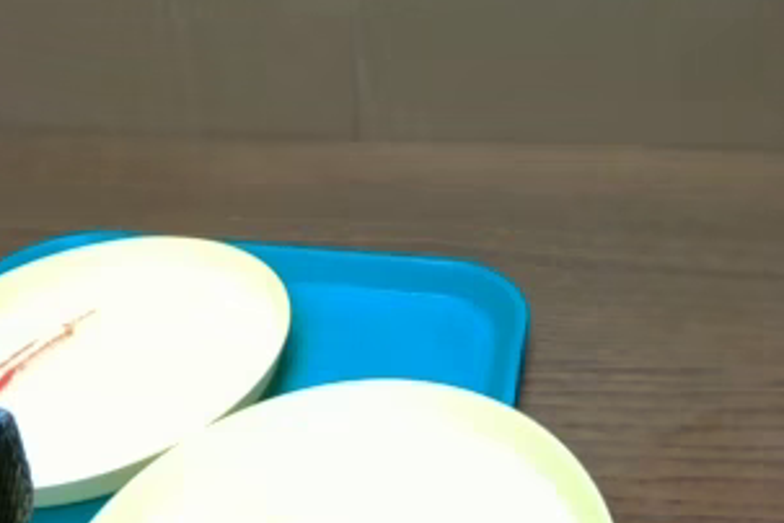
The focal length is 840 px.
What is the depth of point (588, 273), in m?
0.460
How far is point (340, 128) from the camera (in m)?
0.652
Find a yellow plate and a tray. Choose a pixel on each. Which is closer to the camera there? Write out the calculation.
Yellow plate: at (376, 498), depth ~ 31.1 cm
Tray: at (399, 317), depth ~ 42.7 cm
Depths: 31.1 < 42.7
Answer: yellow plate
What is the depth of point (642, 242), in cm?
48.8
